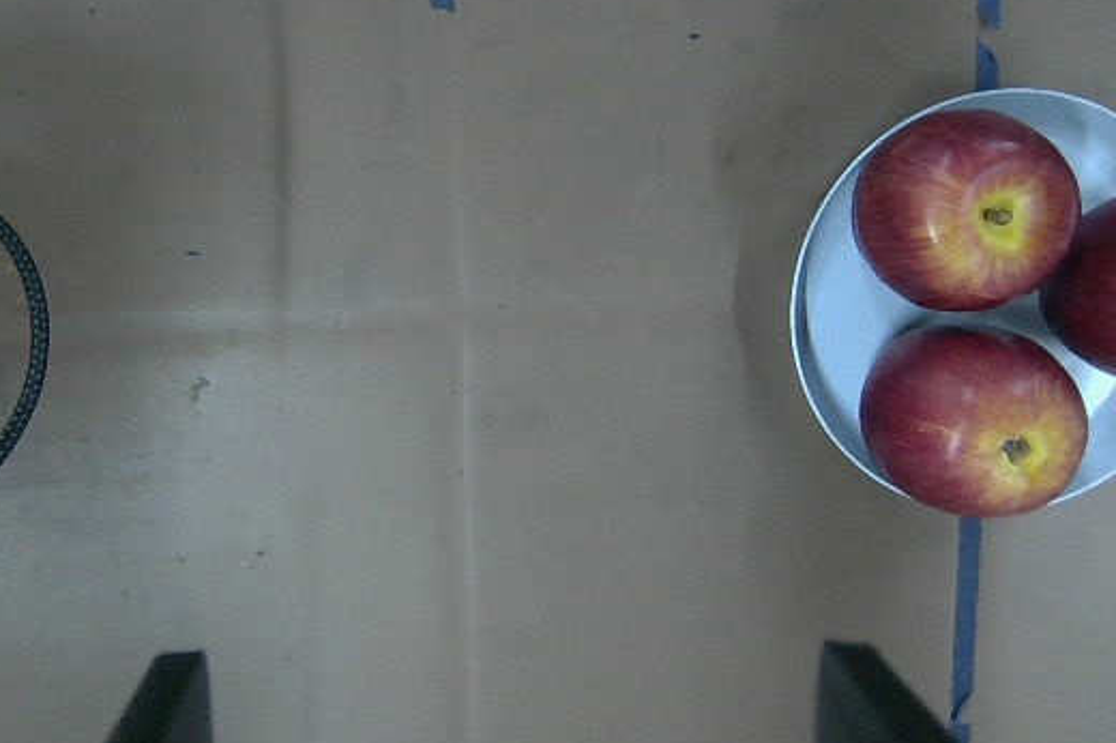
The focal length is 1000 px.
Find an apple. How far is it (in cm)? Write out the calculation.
Location: (966, 198)
Edges: (890, 135), (1037, 282)
Size in pixels = √((1037 - 890)² + (282 - 135)²) = 208 px
Physical size ≈ 7.8 cm
Distance = focal length · physical size / size in pixels = 1000 · 7.8 / 208 = 37.5 cm
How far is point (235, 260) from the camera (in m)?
0.444
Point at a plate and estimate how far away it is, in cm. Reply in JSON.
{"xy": [846, 312], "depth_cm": 43.7}
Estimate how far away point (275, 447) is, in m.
0.454
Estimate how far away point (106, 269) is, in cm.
44.5
